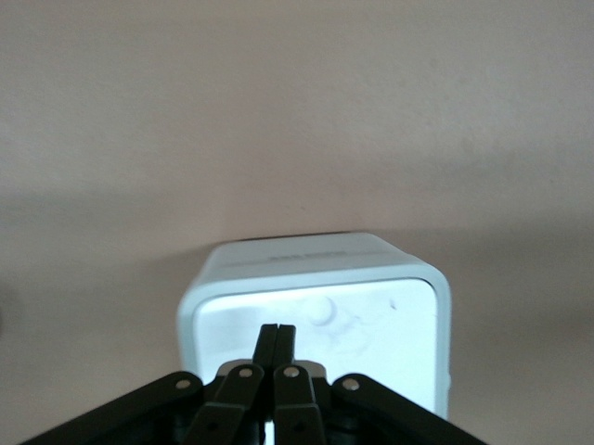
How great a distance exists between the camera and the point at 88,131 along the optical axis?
0.271 m

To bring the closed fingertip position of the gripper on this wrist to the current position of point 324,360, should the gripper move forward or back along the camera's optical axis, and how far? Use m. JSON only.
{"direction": "forward", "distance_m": 0.030}

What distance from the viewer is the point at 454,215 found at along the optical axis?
31.7 centimetres

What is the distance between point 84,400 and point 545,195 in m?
0.449

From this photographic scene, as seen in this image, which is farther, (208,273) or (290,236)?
(290,236)

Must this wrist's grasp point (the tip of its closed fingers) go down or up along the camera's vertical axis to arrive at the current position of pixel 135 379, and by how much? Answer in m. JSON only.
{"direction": "down", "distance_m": 0.073}

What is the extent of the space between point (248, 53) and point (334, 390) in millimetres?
251

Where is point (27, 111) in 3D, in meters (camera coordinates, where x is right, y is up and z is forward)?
(-0.202, 0.085, 0.264)

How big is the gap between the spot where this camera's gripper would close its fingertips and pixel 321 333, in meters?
0.035

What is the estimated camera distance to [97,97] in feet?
0.878

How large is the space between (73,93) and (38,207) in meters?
0.092

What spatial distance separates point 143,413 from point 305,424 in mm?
45

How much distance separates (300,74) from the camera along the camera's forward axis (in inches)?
11.05

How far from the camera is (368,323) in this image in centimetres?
19.3

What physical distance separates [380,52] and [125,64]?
196 mm

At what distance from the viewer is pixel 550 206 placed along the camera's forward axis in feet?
1.068

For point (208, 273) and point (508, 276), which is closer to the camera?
point (208, 273)

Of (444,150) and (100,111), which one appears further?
(444,150)

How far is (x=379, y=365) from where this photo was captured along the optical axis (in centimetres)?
19.8

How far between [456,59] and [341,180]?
0.136 meters

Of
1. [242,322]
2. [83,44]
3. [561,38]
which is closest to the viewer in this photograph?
[242,322]

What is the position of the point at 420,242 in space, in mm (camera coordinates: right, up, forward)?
(107, -14, 318)

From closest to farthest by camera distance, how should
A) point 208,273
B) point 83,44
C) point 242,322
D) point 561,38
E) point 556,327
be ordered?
point 242,322 < point 208,273 < point 83,44 < point 561,38 < point 556,327

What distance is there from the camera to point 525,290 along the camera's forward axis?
34.0 cm

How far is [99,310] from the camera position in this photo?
0.299 m

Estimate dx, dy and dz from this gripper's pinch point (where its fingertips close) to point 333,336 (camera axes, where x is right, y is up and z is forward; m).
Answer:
(0.028, 0.003, 0.028)

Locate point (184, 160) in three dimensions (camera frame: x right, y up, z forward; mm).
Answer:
(-91, 52, 283)
